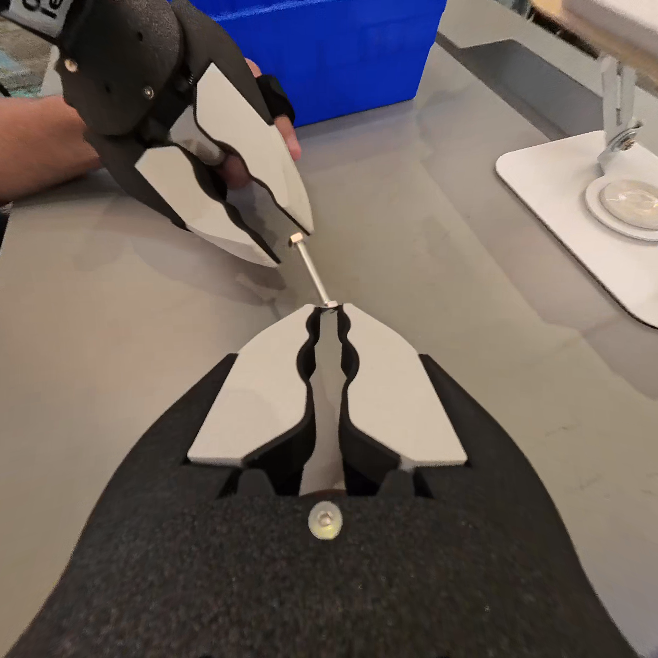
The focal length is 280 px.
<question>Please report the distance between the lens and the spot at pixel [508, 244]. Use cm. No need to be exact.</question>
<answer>~25 cm.</answer>
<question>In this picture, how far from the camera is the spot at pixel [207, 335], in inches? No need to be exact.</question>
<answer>~8 in.</answer>
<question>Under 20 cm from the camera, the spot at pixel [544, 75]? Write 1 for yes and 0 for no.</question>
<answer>0</answer>
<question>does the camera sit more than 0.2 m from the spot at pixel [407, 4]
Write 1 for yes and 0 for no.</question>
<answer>1</answer>
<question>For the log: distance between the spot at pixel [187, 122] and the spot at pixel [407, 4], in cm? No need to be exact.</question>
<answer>~27 cm.</answer>
